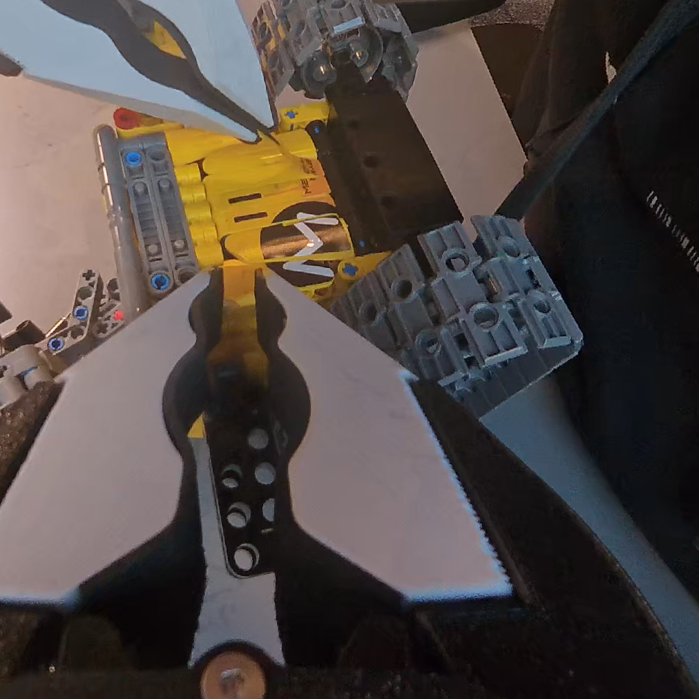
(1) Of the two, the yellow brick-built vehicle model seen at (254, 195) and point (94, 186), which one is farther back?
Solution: point (94, 186)
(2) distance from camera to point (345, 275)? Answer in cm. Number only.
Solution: 16.8
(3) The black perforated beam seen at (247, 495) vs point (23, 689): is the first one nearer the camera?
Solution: No
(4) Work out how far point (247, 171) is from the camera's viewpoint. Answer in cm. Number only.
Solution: 17.6
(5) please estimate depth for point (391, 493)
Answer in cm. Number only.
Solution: 7.9
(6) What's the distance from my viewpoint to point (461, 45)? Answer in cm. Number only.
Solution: 39.2
